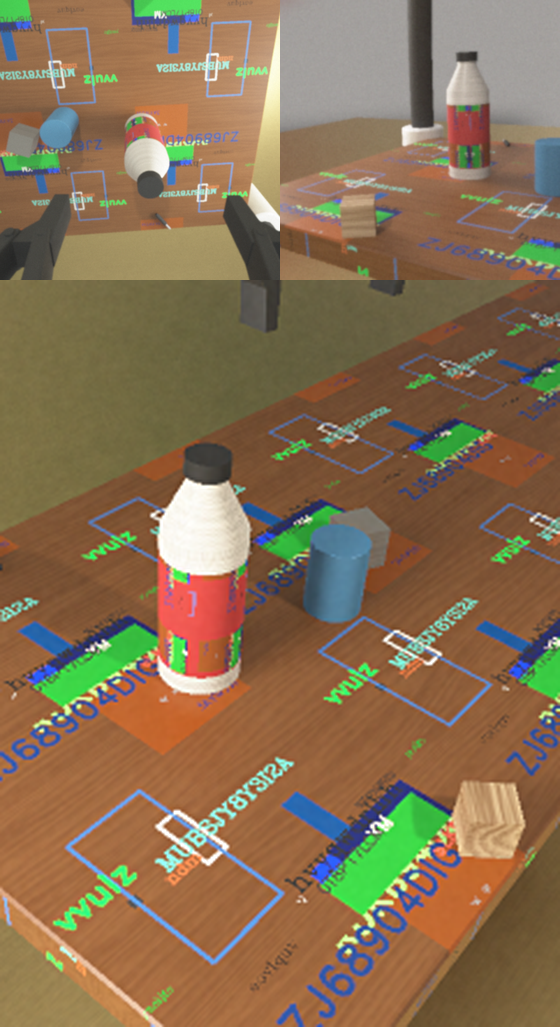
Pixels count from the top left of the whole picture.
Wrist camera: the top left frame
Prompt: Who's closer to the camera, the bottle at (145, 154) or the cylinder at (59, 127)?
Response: The bottle

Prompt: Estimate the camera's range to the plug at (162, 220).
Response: About 516 mm

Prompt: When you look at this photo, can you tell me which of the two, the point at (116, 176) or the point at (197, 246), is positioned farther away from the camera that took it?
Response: The point at (197, 246)

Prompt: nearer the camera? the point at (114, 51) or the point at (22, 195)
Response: The point at (114, 51)

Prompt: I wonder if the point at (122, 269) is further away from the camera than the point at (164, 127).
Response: Yep

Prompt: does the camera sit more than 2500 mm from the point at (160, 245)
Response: Nope

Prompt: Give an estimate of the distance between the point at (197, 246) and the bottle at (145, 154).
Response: About 1443 mm

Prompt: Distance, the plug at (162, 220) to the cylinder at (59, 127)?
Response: About 294 mm

